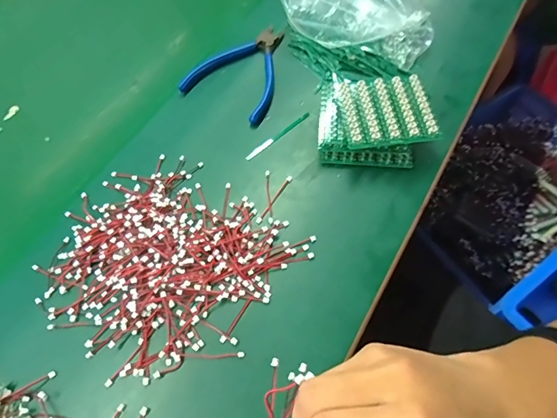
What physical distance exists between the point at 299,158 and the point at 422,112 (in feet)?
0.41

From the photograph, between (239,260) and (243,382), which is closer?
(243,382)

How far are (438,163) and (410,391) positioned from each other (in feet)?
0.85

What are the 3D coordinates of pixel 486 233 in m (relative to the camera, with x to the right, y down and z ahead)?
(0.407, 0.047, 0.779)

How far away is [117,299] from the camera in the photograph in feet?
1.11

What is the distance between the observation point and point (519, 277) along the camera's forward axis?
0.79 meters

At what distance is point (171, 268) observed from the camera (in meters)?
0.34

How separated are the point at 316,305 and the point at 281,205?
0.10 meters

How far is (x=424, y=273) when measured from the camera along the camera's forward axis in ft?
2.23

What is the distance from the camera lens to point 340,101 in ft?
1.30

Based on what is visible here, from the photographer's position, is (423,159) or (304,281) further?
(423,159)

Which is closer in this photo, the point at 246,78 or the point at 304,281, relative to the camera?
the point at 304,281

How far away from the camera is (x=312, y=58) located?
0.47 m

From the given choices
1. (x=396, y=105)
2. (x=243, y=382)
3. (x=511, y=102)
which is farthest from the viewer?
(x=511, y=102)

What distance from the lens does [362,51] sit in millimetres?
457

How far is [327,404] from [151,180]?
0.28 metres

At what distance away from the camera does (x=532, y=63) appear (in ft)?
3.49

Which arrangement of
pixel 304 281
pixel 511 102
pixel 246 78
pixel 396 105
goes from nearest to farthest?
pixel 304 281 < pixel 396 105 < pixel 246 78 < pixel 511 102

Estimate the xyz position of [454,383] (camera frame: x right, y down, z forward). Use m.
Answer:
(0.089, 0.088, 0.201)

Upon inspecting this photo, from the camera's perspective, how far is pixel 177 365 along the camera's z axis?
0.31 m

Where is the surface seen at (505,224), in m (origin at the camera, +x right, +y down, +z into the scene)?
(0.437, 0.031, 0.767)

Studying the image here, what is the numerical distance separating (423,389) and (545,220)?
808mm

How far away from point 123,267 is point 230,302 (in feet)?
0.33
